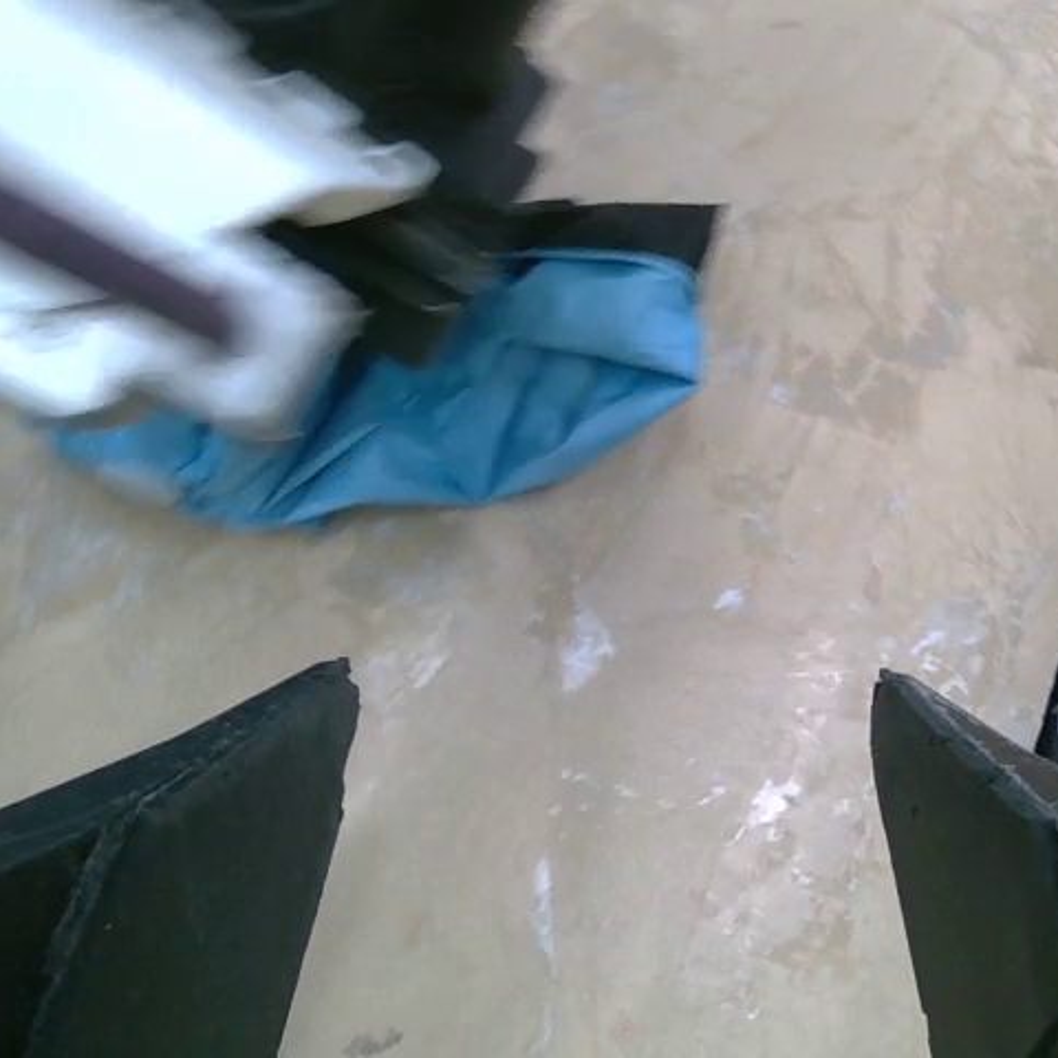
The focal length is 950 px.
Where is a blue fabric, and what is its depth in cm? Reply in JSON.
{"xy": [569, 362], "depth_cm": 26.2}
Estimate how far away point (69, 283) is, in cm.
10.7
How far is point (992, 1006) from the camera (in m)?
0.097
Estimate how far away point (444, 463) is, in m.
0.271
